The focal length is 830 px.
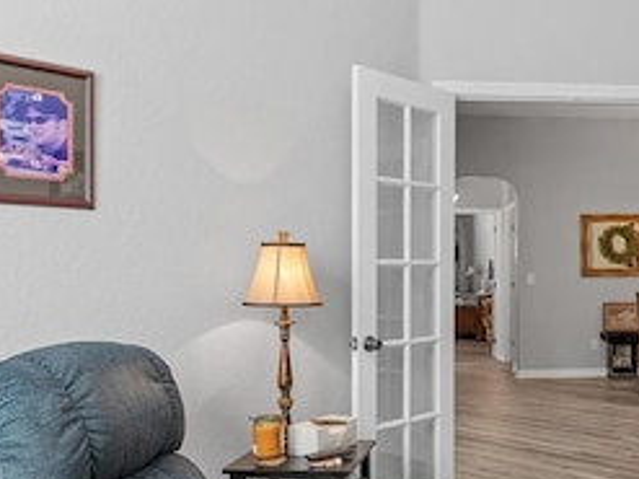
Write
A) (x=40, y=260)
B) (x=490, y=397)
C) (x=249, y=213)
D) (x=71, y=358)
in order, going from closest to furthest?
(x=71, y=358), (x=40, y=260), (x=249, y=213), (x=490, y=397)

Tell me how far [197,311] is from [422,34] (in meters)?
1.66

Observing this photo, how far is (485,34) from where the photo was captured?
3742 mm

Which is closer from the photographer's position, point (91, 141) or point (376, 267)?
point (91, 141)

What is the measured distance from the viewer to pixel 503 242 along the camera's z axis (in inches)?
413

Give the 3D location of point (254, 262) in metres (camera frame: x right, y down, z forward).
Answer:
(-0.22, 0.09, 3.22)

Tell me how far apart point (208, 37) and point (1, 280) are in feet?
3.61

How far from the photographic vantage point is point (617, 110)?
7997mm

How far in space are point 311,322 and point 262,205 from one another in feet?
1.70

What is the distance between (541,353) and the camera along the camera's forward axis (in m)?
8.79

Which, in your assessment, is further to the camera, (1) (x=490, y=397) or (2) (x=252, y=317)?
(1) (x=490, y=397)

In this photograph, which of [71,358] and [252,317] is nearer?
[71,358]

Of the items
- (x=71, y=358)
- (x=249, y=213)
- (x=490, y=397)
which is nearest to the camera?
(x=71, y=358)

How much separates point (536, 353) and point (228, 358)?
6345mm

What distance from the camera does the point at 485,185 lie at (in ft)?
34.7

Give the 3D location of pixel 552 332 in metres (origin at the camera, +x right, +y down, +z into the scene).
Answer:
(2.58, 1.03, 8.81)

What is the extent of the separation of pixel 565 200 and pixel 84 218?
6.96m

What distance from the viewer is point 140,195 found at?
114 inches

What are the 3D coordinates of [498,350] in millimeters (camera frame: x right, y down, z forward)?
(2381, 1478, 10692)

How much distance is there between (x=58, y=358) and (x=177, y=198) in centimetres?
116

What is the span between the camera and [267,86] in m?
3.26

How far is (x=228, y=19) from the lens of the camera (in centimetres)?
314

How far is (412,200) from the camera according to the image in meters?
3.63
